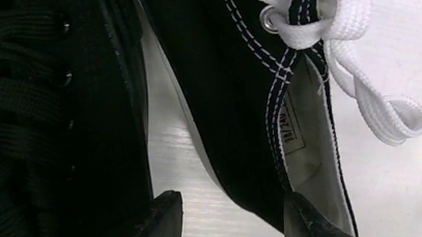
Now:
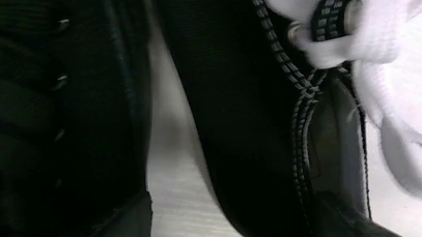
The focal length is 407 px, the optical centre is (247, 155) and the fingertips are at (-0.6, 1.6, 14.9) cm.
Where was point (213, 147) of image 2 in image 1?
[205, 127]
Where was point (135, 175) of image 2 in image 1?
[139, 155]
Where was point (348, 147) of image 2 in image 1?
[322, 118]
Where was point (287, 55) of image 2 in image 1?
[258, 42]
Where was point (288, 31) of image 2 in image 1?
[263, 20]
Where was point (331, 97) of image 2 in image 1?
[307, 73]
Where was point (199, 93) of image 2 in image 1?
[188, 80]
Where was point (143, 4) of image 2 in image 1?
[134, 4]
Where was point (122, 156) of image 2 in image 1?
[126, 140]
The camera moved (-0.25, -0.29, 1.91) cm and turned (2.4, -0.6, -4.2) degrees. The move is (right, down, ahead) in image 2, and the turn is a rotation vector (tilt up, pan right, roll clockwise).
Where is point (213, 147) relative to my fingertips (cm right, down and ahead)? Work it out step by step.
In image 1: (205, 127)
Lens distortion: small
Corrected for the turn = (205, 127) rotated by (-2.4, 0.6, 4.2) degrees = (211, 141)
Parallax in y = 141 - 147 = -6 px, too small to triangulate
Depth ≈ 14.9 cm
Right of the camera = (x - centre x) · depth / focal length = (213 - 247) · 14.9 / 407 = -1.2 cm
Down from the camera = (y - centre y) · depth / focal length = (147 - 155) · 14.9 / 407 = -0.3 cm
From the fingertips = (right, down, depth) - fingertips = (-1.2, -0.3, 14.9) - (-0.6, 1.6, 14.9) = (-0.6, -1.9, 0.0) cm
Between the fingers? maybe
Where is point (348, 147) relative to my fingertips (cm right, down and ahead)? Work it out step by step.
In image 1: (322, 118)
Lens distortion: small
Corrected for the turn = (322, 118) rotated by (-2.4, 0.6, 4.2) degrees = (328, 141)
Parallax in x = 328 - 348 = -20 px
Pixels from centre = 328 - 247 = 81 px
Depth = (focal length · move right - pixels from centre · move ahead) / parallax = (407 · (-0.25) - 81 · 1.91) / (-20) = (-101.75 - 154.71) / (-20) = -256.46 / (-20) = 12.8 cm
Right of the camera = (x - centre x) · depth / focal length = (348 - 247) · 12.8 / 407 = 3.2 cm
Down from the camera = (y - centre y) · depth / focal length = (147 - 155) · 12.8 / 407 = -0.3 cm
From the fingertips = (right, down, depth) - fingertips = (3.2, -0.3, 12.8) - (-0.6, 1.6, 14.9) = (3.8, -1.9, -2.1) cm
Between the fingers? no
